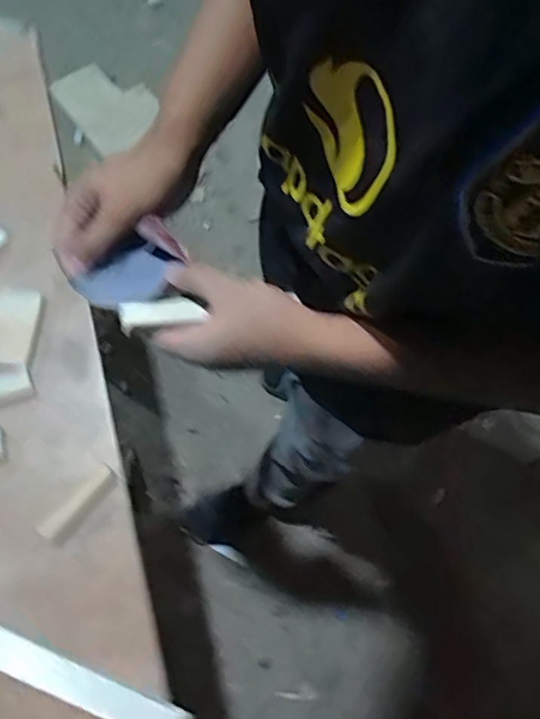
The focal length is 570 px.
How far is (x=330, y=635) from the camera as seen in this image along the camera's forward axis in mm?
1267

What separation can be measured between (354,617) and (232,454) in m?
0.456

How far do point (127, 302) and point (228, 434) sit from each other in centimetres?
99.9

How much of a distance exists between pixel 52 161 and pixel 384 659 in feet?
3.832

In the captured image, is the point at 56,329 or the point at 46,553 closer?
the point at 46,553

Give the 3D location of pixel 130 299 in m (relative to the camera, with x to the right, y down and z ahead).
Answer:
(-0.099, -0.043, 0.409)

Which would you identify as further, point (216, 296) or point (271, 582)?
point (271, 582)

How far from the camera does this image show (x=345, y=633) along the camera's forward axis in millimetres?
1269

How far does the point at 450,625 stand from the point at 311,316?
43.82 inches

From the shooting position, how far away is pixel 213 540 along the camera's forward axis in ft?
4.247

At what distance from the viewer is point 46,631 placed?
58.1 cm

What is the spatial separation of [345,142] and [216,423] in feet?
3.616

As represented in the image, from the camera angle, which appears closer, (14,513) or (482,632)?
(14,513)

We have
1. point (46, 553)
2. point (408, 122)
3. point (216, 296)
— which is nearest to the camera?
point (408, 122)

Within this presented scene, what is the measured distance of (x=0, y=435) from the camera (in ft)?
2.118

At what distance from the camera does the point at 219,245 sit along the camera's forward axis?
68.8cm

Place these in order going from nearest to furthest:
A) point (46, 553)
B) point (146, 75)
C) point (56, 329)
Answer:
point (46, 553) < point (56, 329) < point (146, 75)

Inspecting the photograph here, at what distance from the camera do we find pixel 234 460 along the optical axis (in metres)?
1.369

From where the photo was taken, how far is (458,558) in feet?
4.307

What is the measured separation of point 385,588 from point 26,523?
3.038 feet

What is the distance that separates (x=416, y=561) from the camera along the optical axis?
1.320 m

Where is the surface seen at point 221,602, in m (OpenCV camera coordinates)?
(-0.107, 0.536, 1.263)

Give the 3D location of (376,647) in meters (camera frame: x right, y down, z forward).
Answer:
(0.234, 0.630, 1.256)
